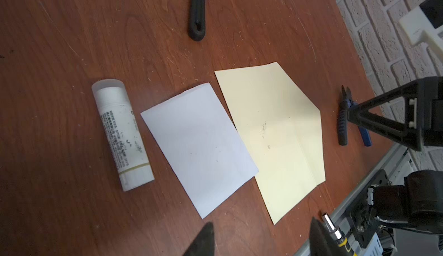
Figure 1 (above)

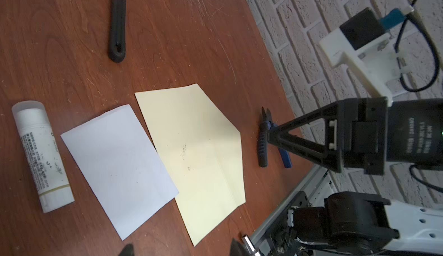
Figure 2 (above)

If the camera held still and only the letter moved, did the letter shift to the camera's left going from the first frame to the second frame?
yes

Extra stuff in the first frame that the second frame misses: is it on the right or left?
left

